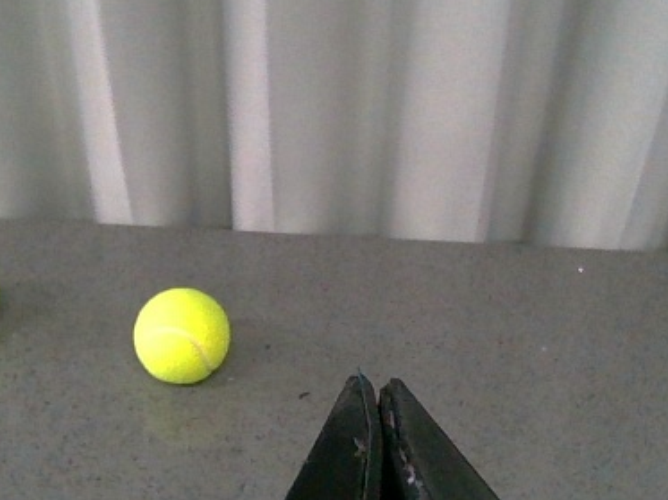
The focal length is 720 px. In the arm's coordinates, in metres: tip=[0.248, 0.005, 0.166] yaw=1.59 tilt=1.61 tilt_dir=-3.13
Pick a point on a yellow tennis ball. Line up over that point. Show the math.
Yellow tennis ball: at (183, 327)
Spot straight below the gripper: below the image
Error right in the image ≈ -0.092 m
Error up in the image ≈ 0.323 m
Image right, in the arm's axes = (cos(yaw), sin(yaw)) = (cos(1.59), sin(1.59)) = (-0.019, 1.000)
Image up, in the arm's axes = (-sin(yaw), cos(yaw)) = (-1.000, -0.019)
Move = error right × image right + error up × image up = -0.092 × (-0.019, 1.000) + 0.323 × (-1.000, -0.019) = (-0.321, -0.098) m
Goal = tip + move = (0.248, 0.005) + (-0.321, -0.098) = (-0.073, -0.093) m
Length of the move = √((-0.321)² + (-0.098)²) = 0.336 m
Lined up before moving (within 0.02 m)? 0.336 ≥ 0.02, so no
